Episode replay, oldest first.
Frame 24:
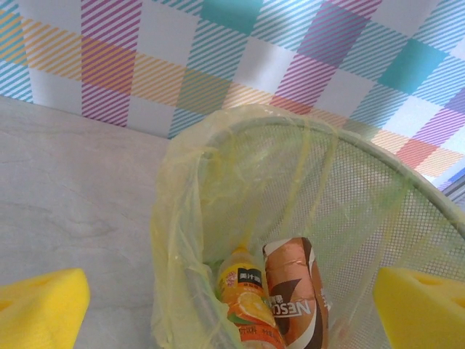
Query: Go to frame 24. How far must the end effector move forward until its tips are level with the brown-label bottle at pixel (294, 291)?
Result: 13 cm
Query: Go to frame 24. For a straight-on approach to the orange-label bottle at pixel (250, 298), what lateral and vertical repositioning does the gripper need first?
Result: 2 cm to the right, 16 cm down
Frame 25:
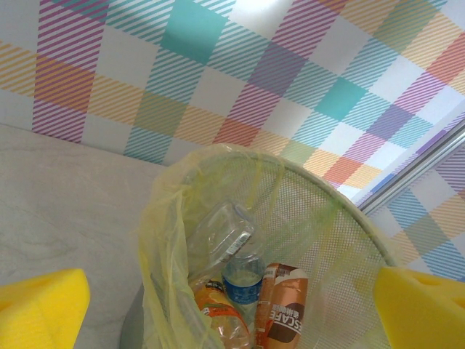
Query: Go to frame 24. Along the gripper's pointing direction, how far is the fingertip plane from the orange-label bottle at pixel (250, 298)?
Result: 13 cm
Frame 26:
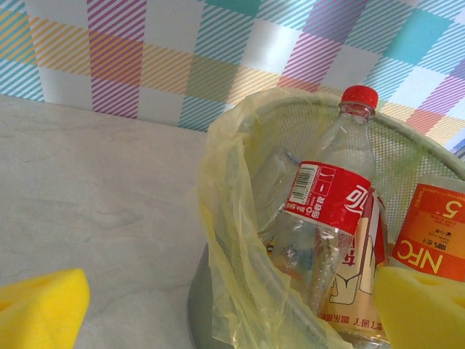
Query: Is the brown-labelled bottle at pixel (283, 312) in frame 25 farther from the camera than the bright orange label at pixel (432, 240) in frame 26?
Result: yes
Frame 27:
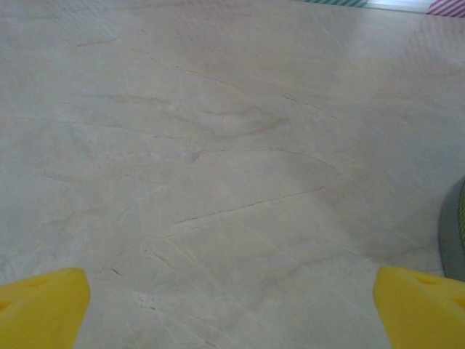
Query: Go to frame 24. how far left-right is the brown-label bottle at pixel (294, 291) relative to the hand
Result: 6 cm to the right
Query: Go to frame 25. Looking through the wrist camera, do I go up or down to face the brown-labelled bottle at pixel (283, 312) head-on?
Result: down
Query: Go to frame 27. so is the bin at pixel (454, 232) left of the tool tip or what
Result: no
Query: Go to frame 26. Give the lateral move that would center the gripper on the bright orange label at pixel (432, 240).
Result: 18 cm to the right
